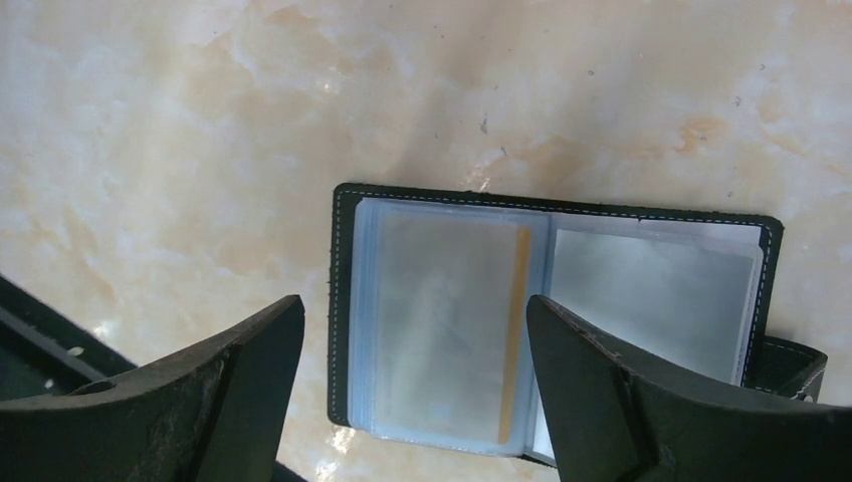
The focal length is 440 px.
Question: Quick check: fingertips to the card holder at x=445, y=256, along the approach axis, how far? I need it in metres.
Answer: Moving straight along its axis, the tool tip reaches the level of the card holder at x=445, y=256 after 0.020 m.

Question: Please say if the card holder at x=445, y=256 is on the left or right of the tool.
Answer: The card holder at x=445, y=256 lies to the gripper's right.

